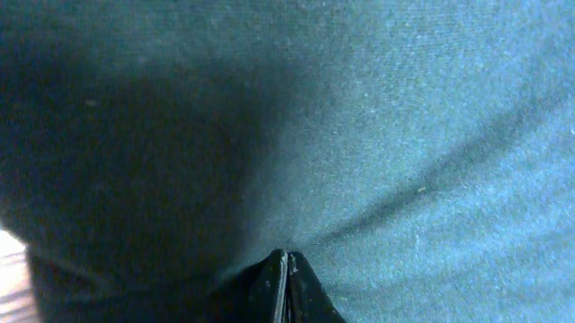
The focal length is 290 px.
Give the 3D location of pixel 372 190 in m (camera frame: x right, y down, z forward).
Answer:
(0.034, 0.011, 0.118)

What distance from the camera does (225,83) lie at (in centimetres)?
8.9

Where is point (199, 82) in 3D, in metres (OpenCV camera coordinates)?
(-0.027, -0.024, 0.086)

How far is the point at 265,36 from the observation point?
9.0 cm

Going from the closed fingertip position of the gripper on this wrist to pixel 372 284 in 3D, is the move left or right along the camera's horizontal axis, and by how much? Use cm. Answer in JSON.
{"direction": "right", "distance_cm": 3.7}

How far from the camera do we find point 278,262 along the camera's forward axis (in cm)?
8.3

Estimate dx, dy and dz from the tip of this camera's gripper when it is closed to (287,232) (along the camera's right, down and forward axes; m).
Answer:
(0.001, -0.008, 0.013)

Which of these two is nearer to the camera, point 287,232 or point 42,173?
point 42,173

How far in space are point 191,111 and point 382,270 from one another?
0.100 meters

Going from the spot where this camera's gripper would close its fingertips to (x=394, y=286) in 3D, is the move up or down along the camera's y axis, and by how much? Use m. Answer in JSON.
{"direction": "down", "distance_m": 0.022}

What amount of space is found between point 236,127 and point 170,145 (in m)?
0.021

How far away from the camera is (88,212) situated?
8.1cm

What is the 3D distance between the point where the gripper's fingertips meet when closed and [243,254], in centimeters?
1.6

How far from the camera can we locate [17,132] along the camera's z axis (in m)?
0.072

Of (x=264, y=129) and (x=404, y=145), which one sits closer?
(x=264, y=129)

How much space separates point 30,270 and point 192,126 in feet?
0.187

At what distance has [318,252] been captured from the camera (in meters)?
0.113

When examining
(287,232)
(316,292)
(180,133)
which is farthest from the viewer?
(287,232)

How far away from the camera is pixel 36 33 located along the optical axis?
71 mm

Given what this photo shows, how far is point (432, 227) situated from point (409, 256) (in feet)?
0.054

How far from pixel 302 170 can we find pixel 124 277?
2.60 inches

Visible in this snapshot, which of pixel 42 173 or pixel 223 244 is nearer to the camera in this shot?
pixel 42 173

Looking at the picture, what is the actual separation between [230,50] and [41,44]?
0.047 m

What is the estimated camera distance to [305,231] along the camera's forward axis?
110mm

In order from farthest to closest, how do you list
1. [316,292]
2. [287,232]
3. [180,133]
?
1. [287,232]
2. [180,133]
3. [316,292]

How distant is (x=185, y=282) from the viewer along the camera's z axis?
0.093m

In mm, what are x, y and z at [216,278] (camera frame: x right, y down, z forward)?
(-24, 39, 97)
